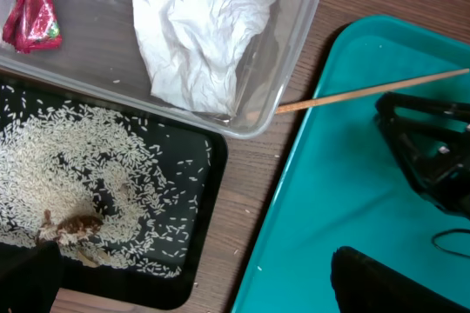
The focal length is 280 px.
By how much should the gripper move forward to bring its tips level with the teal tray at 347,203?
(A) 29.5 centimeters (B) 11.8 centimeters (C) 46.7 centimeters (D) 18.6 centimeters
=> (D) 18.6 centimeters
How far would my fingertips travel in a straight line to get to the red wrapper?
(A) 142.1 centimeters (B) 27.3 centimeters (C) 47.3 centimeters (D) 81.9 centimeters
=> (B) 27.3 centimeters
how far is the hand from the black tray at 124,285 at the finger tips
(A) 25.9 centimeters (B) 17.4 centimeters (C) 11.6 centimeters
=> (A) 25.9 centimeters
The teal tray at 347,203 sideways from the fingers: how far?
(A) left by 16.5 centimeters (B) right by 16.5 centimeters
=> (B) right by 16.5 centimeters
